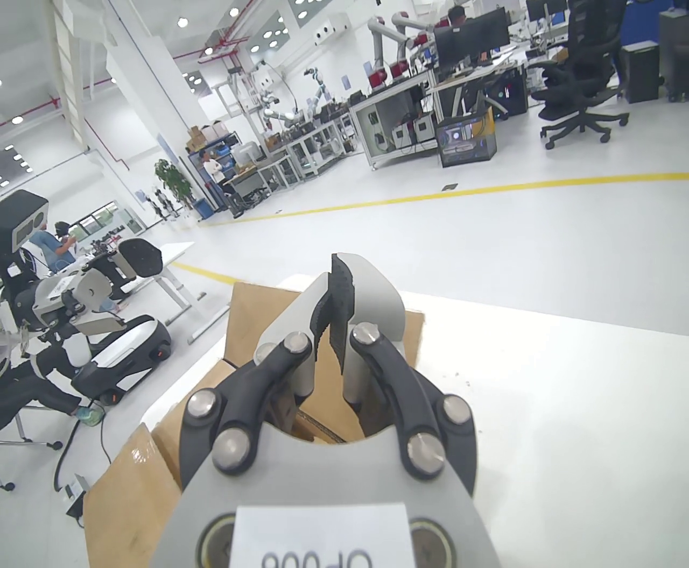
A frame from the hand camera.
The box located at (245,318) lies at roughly 0.37 m from the camera.
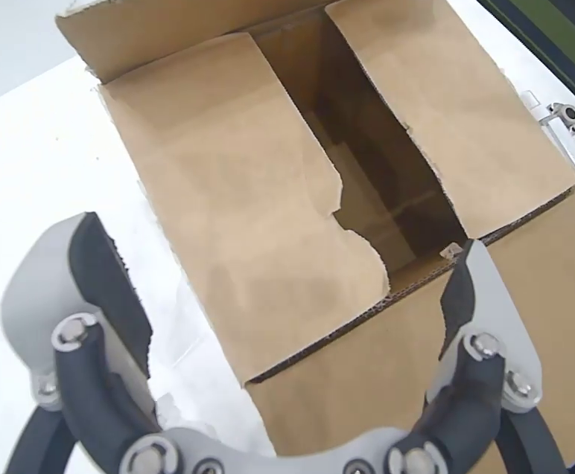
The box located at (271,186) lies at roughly 0.25 m from the camera.
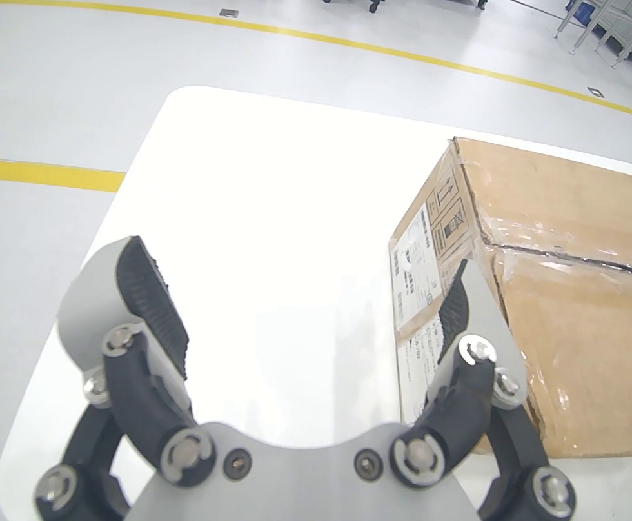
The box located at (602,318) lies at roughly 0.20 m from the camera.
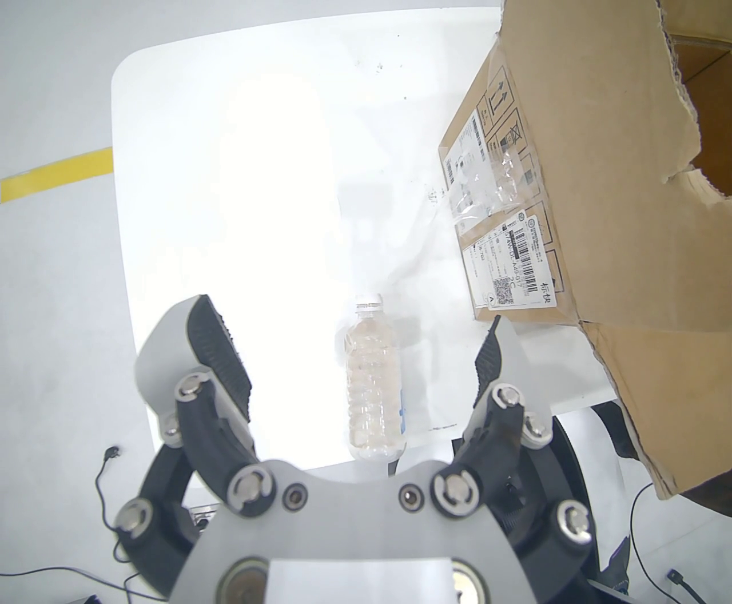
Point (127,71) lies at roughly 0.34 m from the camera.
